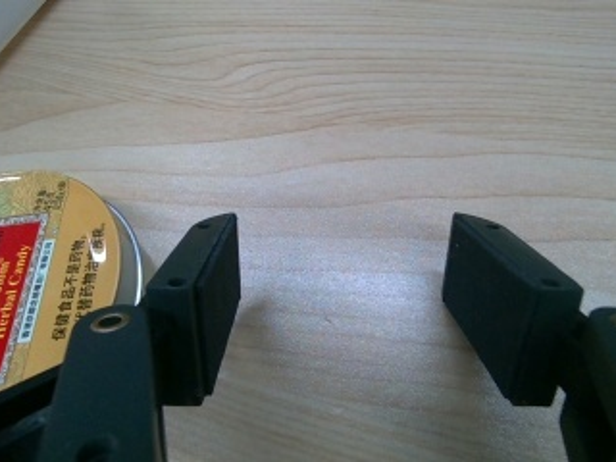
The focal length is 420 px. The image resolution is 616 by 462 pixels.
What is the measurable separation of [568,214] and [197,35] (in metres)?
0.154

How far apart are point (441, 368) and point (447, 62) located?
0.111 m

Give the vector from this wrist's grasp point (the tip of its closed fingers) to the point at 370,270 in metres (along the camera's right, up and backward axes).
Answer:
(0.008, -0.004, -0.003)

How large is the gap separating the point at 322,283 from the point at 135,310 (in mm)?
57

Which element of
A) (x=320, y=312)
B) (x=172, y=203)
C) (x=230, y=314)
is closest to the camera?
(x=230, y=314)

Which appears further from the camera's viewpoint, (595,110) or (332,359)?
(595,110)

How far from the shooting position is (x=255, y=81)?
0.514 feet

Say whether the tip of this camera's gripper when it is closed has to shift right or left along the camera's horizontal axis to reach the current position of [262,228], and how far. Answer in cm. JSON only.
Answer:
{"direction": "left", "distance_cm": 2.3}

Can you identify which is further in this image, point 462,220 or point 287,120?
point 287,120

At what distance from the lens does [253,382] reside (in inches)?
4.04

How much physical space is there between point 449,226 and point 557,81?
2.86 inches

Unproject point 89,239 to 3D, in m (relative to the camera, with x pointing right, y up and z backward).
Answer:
(-0.052, -0.002, -0.100)

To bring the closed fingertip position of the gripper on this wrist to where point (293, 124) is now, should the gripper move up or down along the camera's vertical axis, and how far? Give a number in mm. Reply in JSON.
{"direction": "up", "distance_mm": 43}

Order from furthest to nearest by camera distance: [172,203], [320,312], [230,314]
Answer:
[172,203], [320,312], [230,314]

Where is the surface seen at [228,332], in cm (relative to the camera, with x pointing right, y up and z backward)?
(-1.6, -2.1, -8.5)

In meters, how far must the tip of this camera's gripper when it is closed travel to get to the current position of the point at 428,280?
0.024

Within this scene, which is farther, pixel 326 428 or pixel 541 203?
pixel 541 203

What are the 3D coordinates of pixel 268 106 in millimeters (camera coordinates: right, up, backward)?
(-14, 44, -150)

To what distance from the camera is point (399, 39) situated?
0.162 meters

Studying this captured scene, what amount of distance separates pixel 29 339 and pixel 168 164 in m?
0.070

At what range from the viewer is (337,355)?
0.104 m

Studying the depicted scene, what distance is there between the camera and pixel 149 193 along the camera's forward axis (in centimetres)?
13.5

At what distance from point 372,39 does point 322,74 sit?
2.7cm

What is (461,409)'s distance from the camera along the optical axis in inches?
3.78

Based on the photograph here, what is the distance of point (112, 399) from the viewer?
1.99 inches

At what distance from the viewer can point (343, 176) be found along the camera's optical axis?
132mm

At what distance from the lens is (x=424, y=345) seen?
0.341 ft
